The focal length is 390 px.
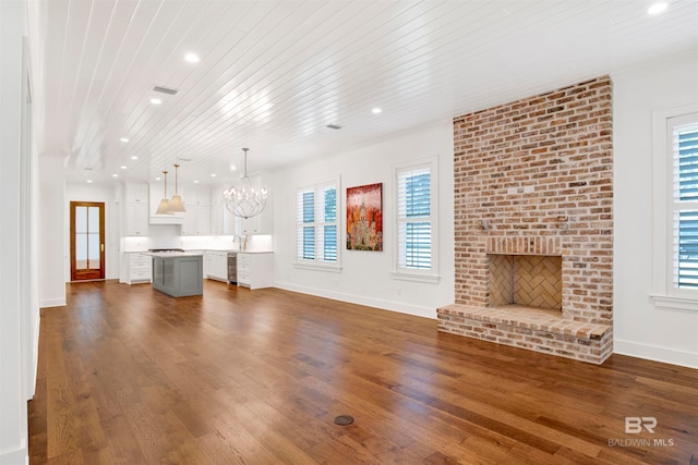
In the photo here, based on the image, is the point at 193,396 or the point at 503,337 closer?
the point at 193,396

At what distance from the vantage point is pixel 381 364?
12.7 ft

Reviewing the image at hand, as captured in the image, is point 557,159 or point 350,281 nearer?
point 557,159

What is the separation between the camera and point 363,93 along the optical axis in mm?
4434

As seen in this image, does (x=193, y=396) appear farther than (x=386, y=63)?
No

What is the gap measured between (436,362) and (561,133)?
288 cm

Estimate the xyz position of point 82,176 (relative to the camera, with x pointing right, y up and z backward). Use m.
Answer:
(-6.91, 1.44, -10.12)

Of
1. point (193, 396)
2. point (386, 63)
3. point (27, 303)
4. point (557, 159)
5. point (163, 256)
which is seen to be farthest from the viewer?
point (163, 256)

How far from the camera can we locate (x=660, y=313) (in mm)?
3844

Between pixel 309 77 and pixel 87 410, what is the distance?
11.3 feet

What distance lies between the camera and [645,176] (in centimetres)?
392

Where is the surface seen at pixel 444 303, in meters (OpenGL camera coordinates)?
(1.39, -1.03, -5.67)

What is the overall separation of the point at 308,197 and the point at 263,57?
16.4 feet

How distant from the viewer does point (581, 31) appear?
3131mm

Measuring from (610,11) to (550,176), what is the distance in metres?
1.93

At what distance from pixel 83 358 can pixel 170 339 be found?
938 millimetres

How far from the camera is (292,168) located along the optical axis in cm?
881

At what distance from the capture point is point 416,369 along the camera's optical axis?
3701mm

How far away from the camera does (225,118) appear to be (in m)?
5.23

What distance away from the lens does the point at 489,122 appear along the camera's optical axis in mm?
5047

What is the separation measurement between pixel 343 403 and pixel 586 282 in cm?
297

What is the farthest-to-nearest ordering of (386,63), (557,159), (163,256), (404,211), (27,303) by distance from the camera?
(163,256)
(404,211)
(557,159)
(386,63)
(27,303)

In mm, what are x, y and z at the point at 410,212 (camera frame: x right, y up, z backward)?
(976, 311, -6188)
